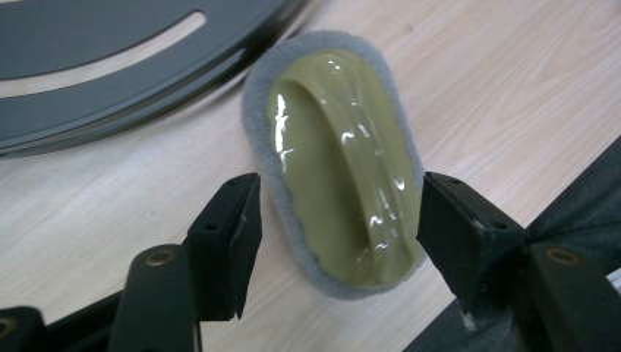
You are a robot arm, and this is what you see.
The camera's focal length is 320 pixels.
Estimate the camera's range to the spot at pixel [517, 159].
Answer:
20.7 cm
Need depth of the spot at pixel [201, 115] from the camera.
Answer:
16.4 cm
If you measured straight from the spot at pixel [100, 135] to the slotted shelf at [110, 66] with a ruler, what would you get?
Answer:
3.4 cm
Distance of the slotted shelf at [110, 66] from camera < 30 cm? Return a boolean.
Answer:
true
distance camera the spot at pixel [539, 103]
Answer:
20.9 cm
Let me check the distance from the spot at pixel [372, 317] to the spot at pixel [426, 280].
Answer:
4.1 cm
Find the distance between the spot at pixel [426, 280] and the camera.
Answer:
19.9 cm
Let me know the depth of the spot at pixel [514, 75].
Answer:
20.3 cm
